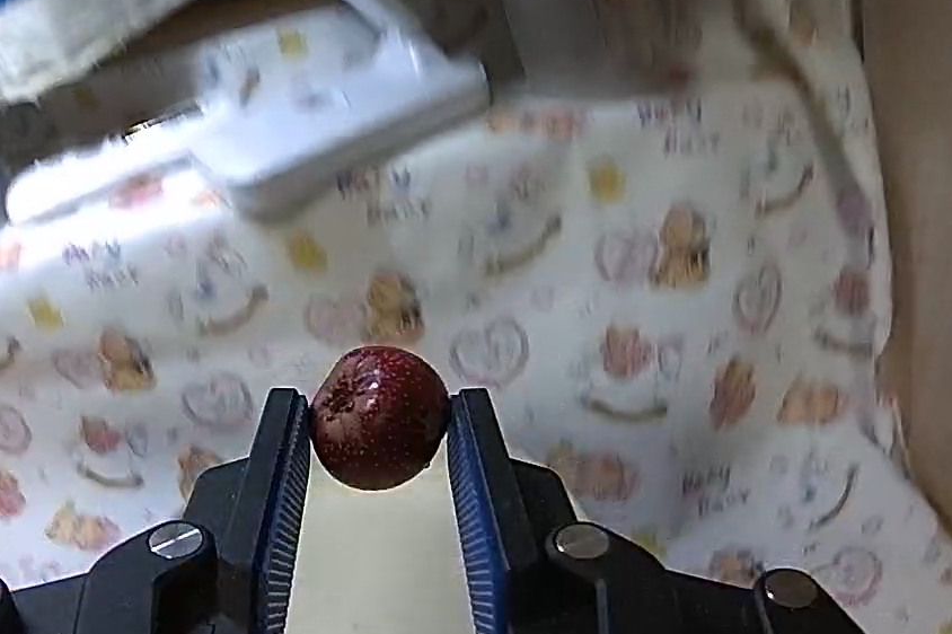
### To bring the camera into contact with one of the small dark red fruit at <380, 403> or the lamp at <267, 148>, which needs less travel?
the small dark red fruit

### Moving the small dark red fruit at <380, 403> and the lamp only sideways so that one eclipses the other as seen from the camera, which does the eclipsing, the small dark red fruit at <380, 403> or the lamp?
the small dark red fruit

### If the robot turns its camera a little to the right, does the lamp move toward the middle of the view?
no

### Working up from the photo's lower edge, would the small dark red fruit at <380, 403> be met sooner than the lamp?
yes

